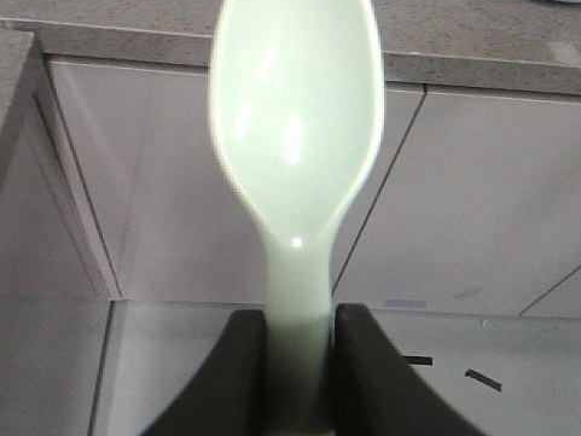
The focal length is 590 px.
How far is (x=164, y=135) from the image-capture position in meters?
0.701

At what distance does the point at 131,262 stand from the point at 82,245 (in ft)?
0.414

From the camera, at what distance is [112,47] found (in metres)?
0.567

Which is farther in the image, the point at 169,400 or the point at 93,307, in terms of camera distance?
the point at 169,400

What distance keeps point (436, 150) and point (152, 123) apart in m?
0.340

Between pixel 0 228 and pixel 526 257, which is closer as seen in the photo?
pixel 0 228

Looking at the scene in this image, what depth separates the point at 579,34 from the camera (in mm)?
615

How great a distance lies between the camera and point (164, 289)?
1.120 m

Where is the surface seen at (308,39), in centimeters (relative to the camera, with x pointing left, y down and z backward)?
(-0.4, -4.0, -13.3)

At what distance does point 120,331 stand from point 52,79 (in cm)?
71.9

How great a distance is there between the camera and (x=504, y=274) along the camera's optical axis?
1.063 metres

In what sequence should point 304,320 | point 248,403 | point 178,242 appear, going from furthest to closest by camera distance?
point 178,242 → point 304,320 → point 248,403

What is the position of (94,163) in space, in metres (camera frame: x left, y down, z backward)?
(0.246, -0.069, -0.754)

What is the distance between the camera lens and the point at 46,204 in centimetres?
69.7

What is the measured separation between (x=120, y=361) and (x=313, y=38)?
115.7 cm

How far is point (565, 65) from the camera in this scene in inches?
23.29

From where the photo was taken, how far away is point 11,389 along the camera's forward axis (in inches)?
24.14

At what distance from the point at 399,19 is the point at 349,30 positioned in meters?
0.497

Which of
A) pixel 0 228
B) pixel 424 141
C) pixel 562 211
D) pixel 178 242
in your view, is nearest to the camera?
pixel 0 228

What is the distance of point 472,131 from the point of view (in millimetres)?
694

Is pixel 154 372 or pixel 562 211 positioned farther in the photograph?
pixel 154 372

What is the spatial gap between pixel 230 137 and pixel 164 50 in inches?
18.89

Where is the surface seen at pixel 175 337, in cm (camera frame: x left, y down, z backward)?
(23.3, 24.3, -123.0)
